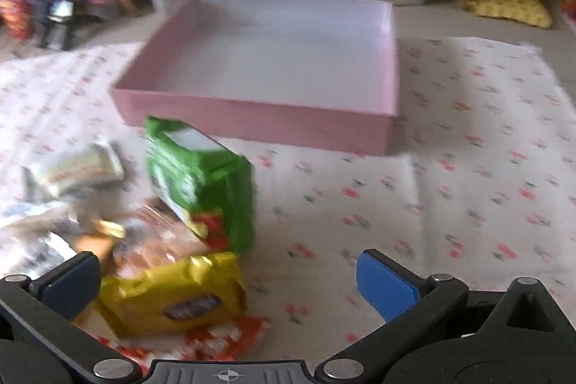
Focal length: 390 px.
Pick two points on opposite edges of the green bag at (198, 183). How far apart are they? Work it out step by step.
Actual size ≈ 4.7 cm
Edges: (179, 217), (221, 145)
Apparent size = √((221 − 179)² + (217 − 145)²) = 83 px
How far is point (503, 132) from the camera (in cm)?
29.6
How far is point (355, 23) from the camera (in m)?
0.422
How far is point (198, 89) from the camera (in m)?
0.406
